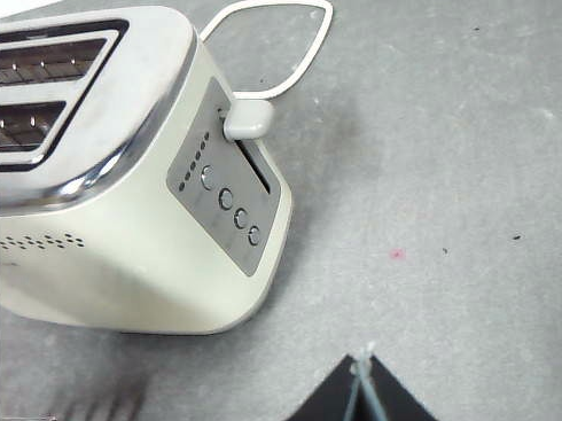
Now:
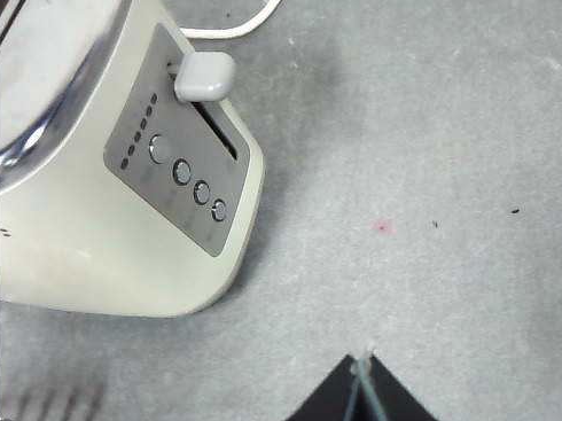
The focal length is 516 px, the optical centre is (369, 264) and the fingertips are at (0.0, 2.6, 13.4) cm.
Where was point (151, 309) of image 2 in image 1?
[190, 326]
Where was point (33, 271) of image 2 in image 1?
[94, 284]
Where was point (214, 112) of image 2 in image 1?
[252, 151]
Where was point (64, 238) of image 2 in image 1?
[127, 249]
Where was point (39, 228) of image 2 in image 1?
[107, 240]
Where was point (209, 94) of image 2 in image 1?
[252, 133]
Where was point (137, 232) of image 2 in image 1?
[187, 247]
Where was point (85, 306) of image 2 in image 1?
[130, 324]
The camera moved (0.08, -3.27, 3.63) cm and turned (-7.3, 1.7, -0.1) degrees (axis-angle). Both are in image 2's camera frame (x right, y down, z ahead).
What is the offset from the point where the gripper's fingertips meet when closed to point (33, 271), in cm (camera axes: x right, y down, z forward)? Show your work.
Same point in image 1: (94, 284)
Lens distortion: small
With the camera's turn undone = (94, 284) rotated by (7.3, -1.7, 0.1) degrees = (73, 217)
Disparity in y = 217 - 271 = -54 px
Pixels from centre = 217 - 264 = -47 px
Depth = (focal length × move down - pixels from centre × move ahead) / disparity = (516 × (-3.27) - (-47) × 3.63) / (-54) = (-1687.32 - (-170.61)) / (-54) = -1516.71 / (-54) = 28.1 cm
Right of the camera ≈ -18.1 cm
Down from the camera ≈ 0.4 cm
From the fingertips = (right, down, depth) - fingertips = (-18.1, 0.4, 28.1) - (0.0, 2.6, 13.4) = (-18.1, -2.2, 14.7) cm
Would closing now pinch that exact spot? no
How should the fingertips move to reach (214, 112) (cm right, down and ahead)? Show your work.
Same point in image 1: (252, 151)
Lens distortion: small
With the camera's turn undone = (252, 151) rotated by (7.3, -1.7, 0.1) degrees = (231, 78)
Disparity in y = 78 - 112 = -34 px
Pixels from centre = 78 - 264 = -186 px
Depth = (focal length × move down - pixels from centre × move ahead) / disparity = (516 × (-3.27) - (-186) × 3.63) / (-34) = (-1687.32 - (-675.18)) / (-34) = -1012.14 / (-34) = 29.8 cm
Right of the camera = (x - centre x) × depth / focal length = (214 - 369) × 29.8 / 516 = -9.0 cm
Down from the camera = (y - centre y) × depth / focal length = (112 - 264) × 29.8 / 516 = -8.8 cm
From the fingertips = (right, down, depth) - fingertips = (-9.0, -8.8, 29.8) - (0.0, 2.6, 13.4) = (-9.0, -11.4, 16.4) cm
Would closing now pinch that exact spot? no
